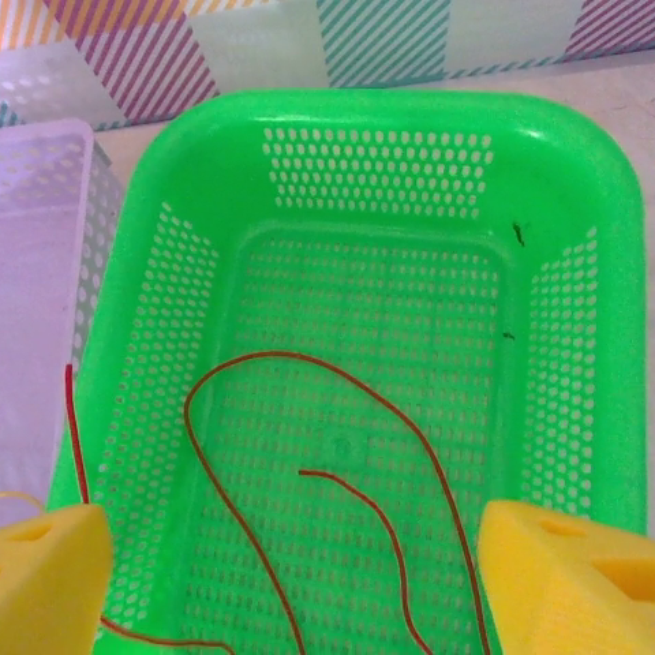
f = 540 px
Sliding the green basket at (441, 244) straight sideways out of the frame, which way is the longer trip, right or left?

Left

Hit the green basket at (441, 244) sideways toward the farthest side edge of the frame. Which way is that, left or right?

Left

